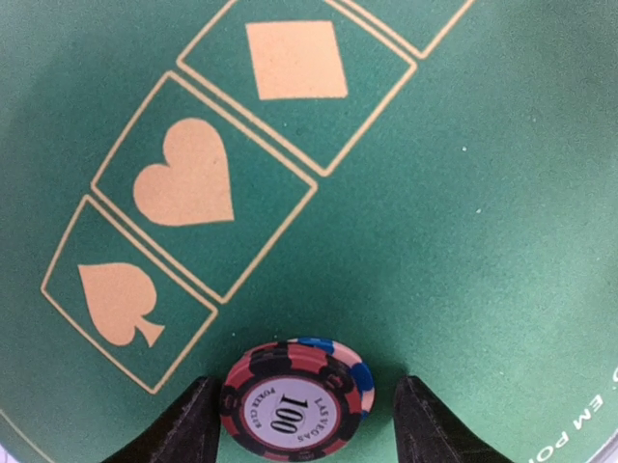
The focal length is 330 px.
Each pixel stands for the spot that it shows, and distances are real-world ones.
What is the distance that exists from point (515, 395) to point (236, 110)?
13.7cm

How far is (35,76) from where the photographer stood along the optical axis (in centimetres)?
8.1

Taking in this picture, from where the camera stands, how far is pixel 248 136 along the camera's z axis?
8.5 centimetres

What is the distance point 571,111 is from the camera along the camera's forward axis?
0.275 ft

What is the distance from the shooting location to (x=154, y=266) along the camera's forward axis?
89mm

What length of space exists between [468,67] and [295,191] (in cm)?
6.4

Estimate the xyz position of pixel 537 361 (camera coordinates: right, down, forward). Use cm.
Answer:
(8.5, 4.9, 9.4)

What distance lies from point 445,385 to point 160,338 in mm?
93

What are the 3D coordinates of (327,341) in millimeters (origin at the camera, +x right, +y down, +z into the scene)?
(6, 32, 89)

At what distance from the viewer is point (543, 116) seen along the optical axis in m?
0.084

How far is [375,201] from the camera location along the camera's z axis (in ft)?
0.286

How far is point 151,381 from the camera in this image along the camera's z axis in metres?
0.093

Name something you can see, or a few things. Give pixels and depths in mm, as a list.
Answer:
- green mat (463, 241): 89 mm
- spade box (121, 299): 90 mm

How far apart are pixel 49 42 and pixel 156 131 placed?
0.204 feet

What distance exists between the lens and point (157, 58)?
0.081m
